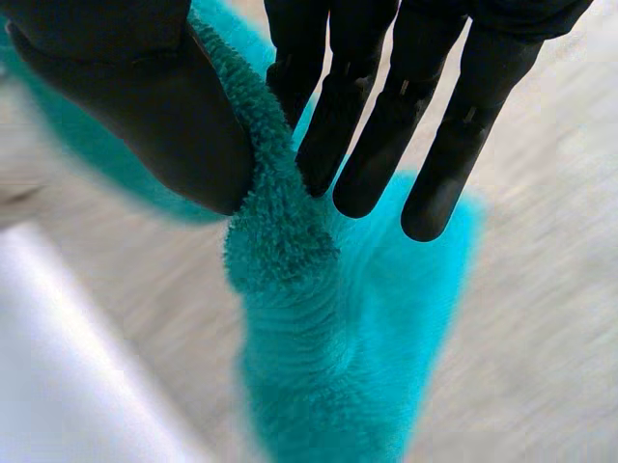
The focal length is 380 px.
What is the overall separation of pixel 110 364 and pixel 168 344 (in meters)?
0.098

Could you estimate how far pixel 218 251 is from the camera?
625mm

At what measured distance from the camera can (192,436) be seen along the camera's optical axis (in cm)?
53.7

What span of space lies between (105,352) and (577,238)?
65.5 cm

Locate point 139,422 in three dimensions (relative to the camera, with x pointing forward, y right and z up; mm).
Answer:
(477, -210, -245)

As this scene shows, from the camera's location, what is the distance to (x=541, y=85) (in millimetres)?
534

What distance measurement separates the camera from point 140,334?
24.35 inches

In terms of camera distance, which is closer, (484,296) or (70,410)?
(70,410)

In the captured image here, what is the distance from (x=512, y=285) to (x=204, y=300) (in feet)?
1.470

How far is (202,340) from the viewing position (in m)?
0.597

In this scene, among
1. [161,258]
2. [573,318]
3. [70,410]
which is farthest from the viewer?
[161,258]

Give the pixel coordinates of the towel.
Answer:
(289, 241)

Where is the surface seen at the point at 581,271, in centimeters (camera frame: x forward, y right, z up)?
(47.6, 34.9, -5.5)

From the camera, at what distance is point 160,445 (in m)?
0.474

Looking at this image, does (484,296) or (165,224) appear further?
(165,224)

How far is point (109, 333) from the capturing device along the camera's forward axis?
22.81 inches

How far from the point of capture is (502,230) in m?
0.501

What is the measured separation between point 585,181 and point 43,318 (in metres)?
0.731
